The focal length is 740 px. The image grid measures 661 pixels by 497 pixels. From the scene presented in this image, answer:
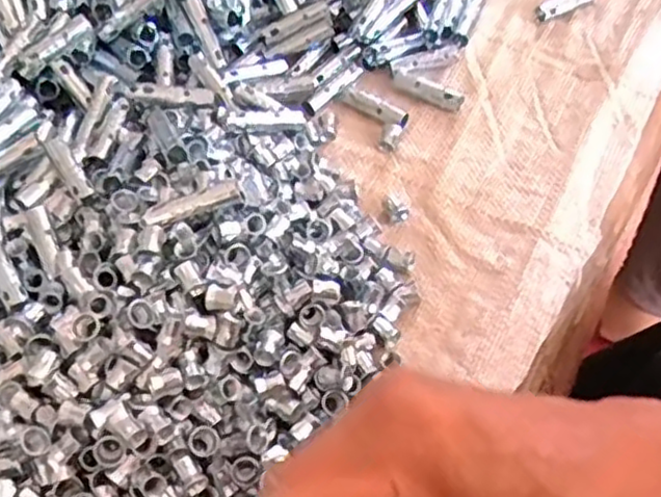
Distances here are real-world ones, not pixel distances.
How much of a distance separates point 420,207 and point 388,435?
20.1cm

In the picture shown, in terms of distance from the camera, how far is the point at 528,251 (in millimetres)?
362

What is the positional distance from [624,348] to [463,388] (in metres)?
0.233

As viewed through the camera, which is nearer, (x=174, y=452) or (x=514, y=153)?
(x=174, y=452)

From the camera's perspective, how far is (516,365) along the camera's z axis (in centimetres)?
33.5

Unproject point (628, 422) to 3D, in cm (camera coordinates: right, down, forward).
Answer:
(9.0, 5.3, 22.0)

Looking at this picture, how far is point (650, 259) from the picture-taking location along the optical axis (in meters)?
0.734

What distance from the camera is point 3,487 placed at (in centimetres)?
29.1

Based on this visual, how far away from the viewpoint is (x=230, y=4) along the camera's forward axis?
432 millimetres

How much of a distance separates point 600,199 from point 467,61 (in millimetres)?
118

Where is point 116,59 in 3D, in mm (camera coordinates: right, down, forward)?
(-118, -104, 419)

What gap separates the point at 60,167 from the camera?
1.196ft

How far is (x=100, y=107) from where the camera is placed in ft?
1.311

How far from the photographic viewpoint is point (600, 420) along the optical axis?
0.218 meters

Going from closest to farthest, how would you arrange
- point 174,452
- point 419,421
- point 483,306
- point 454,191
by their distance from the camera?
1. point 419,421
2. point 174,452
3. point 483,306
4. point 454,191

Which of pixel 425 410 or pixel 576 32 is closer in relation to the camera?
pixel 425 410

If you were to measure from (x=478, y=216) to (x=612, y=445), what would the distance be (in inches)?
7.32

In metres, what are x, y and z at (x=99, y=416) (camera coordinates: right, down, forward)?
(-0.088, 0.064, 0.282)

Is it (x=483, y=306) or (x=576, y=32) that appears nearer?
(x=483, y=306)

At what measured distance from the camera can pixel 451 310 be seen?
13.89 inches

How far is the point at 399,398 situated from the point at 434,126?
239mm

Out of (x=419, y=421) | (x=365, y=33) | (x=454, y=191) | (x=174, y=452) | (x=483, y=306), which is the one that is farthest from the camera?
(x=365, y=33)

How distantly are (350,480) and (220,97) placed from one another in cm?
25.6
